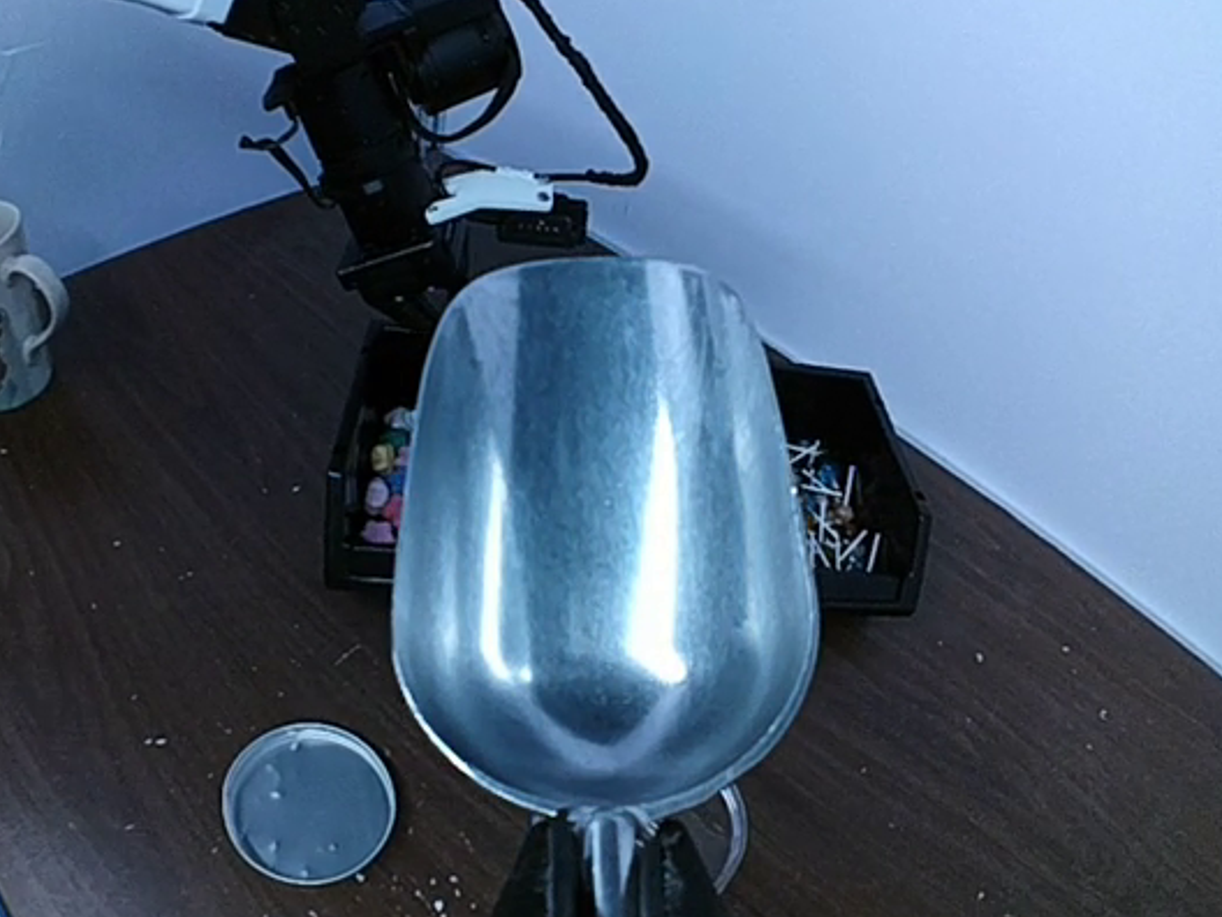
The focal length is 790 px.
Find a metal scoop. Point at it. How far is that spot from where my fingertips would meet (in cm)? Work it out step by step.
Where the fingertips would meet: at (610, 852), depth ~ 9.2 cm
Metal scoop: at (609, 600), depth ~ 11.8 cm
Ahead = object depth - fingertip depth = 11.8 - 9.2 = 2.6 cm
Right of the fingertips ~ 0.0 cm
Down from the fingertips ~ -2.9 cm
Total distance = sqrt(ahead**2 + right**2 + down**2) = sqrt(2.6**2 + 0.0**2 + (-2.9)**2) = 3.9 cm
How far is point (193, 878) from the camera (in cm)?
30.3
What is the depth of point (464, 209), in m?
0.443
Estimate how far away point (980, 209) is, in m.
0.538
